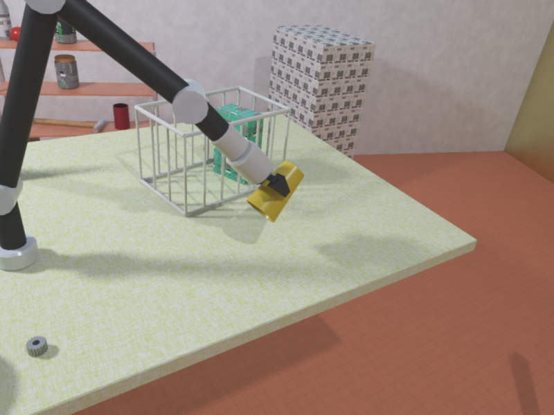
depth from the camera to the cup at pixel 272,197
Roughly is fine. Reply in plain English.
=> Estimated at 801 mm.
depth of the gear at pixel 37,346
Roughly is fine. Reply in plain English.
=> Estimated at 627 mm.
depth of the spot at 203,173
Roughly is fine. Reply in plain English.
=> Estimated at 937 mm.
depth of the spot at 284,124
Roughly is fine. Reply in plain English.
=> Estimated at 1453 mm.
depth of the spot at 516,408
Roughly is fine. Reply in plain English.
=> Estimated at 1644 mm.
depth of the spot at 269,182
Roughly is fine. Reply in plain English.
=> Estimated at 813 mm.
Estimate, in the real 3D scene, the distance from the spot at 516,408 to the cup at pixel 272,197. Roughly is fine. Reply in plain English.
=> 1417 mm or so.
